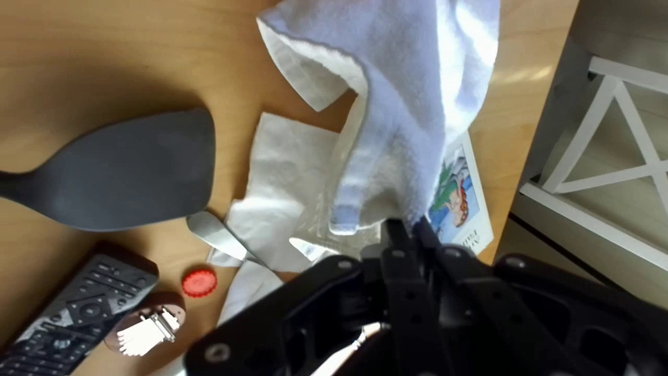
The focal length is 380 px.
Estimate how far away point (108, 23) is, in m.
0.24
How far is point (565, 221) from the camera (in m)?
1.05
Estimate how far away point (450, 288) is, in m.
0.11
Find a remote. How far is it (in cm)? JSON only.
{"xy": [83, 314], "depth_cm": 30.1}
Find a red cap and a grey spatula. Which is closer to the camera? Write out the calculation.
Red cap: at (199, 283), depth ≈ 36.6 cm
Grey spatula: at (140, 170), depth ≈ 27.3 cm
Depths: 27.3 < 36.6
Closer: grey spatula
